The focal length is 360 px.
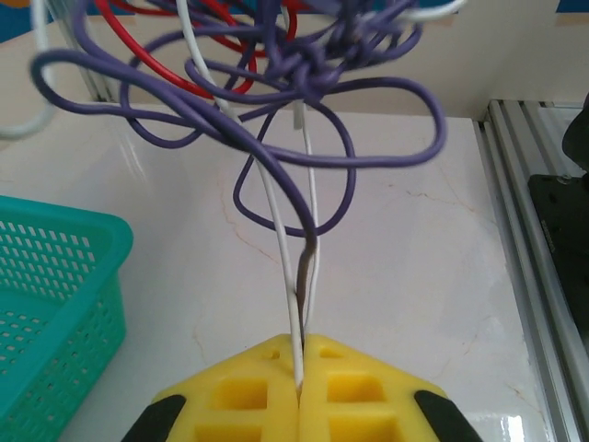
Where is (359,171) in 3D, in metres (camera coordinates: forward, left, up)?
(0.457, -0.081, 0.061)

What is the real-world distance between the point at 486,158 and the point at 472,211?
129 millimetres

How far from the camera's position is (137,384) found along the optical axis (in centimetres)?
27.6

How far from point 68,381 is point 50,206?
12.9cm

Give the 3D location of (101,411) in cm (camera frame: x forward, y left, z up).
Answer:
(26.3, 14.2, -14.0)

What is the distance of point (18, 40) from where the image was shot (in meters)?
0.569

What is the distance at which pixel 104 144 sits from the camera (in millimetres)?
553

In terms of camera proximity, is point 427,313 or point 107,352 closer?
point 107,352

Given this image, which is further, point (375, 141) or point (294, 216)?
point (375, 141)

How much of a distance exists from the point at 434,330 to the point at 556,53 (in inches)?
18.68

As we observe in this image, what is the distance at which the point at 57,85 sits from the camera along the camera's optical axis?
644 millimetres

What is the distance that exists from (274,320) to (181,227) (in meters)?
0.162

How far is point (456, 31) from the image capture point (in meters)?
0.524

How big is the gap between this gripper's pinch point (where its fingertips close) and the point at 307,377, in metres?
0.024

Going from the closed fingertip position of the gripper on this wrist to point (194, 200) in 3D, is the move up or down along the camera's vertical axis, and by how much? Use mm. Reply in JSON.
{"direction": "up", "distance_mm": 59}

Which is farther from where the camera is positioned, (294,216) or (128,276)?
(294,216)

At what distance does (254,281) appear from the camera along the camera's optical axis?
1.122ft

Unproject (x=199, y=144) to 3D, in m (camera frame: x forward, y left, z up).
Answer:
(0.533, 0.141, 0.112)

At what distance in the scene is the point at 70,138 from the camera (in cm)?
57.2

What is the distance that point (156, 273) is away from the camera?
357 millimetres

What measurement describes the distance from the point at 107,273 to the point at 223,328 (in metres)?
0.117

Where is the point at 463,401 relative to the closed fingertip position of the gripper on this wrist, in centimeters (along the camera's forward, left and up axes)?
(15.9, -11.7, -9.3)

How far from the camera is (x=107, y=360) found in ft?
0.921

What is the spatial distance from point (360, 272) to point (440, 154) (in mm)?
230

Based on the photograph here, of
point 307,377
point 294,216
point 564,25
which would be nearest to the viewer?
point 307,377

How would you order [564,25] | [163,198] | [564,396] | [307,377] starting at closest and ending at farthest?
[307,377], [564,396], [163,198], [564,25]

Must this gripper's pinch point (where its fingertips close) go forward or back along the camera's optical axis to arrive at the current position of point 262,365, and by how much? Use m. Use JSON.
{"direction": "back", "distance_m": 0.018}
